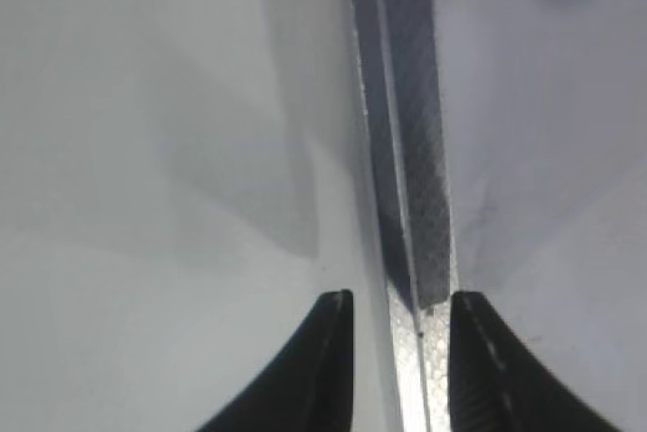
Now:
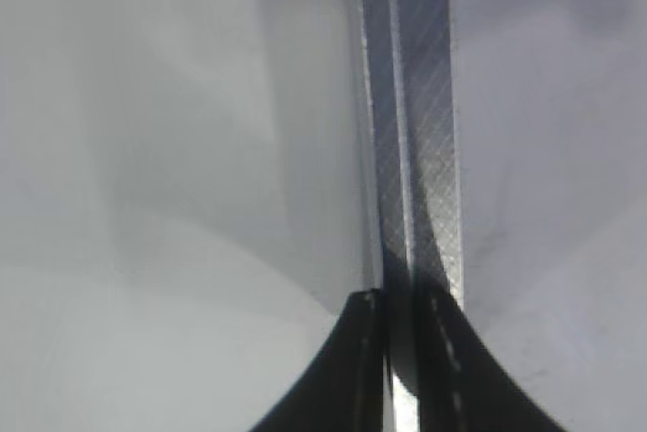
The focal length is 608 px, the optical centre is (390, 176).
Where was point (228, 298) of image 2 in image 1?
[245, 271]
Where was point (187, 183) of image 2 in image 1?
[208, 166]
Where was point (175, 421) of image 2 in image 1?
[199, 385]
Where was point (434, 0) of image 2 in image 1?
out of view
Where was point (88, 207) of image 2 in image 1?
[123, 189]
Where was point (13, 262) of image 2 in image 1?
[58, 238]
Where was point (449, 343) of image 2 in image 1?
on the gripper
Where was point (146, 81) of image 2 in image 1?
[172, 76]
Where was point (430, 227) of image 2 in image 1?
[423, 202]
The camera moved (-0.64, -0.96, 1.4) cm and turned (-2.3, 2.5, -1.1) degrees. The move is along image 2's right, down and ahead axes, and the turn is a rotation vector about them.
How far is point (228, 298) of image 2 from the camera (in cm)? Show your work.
In image 1: (245, 271)
Lens distortion: small
Without the rotation = (245, 271) rotated by (2.3, -2.5, 1.1) degrees = (216, 244)
Parallax in y = 244 - 298 = -54 px
Pixels from centre = 244 - 176 = 68 px
Depth = (focal length * move down - pixels from centre * move ahead) / parallax = (608 * (-0.96) - 68 * 1.4) / (-54) = (-583.68 - 95.2) / (-54) = -678.88 / (-54) = 12.6 cm
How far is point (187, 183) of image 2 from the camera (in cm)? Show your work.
In image 1: (208, 166)
Lens distortion: small
Without the rotation = (208, 166) rotated by (2.3, -2.5, 1.1) degrees = (179, 137)
Parallax in y = 137 - 183 = -46 px
Pixels from centre = 137 - 176 = -39 px
Depth = (focal length * move down - pixels from centre * move ahead) / parallax = (608 * (-0.96) - (-39) * 1.4) / (-46) = (-583.68 - (-54.6)) / (-46) = -529.08 / (-46) = 11.5 cm
